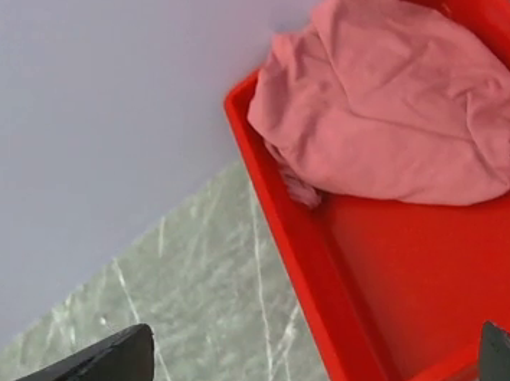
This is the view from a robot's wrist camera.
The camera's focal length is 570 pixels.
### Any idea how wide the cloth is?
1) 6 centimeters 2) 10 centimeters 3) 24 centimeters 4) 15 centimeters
3

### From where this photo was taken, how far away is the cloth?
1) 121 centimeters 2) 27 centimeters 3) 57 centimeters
3

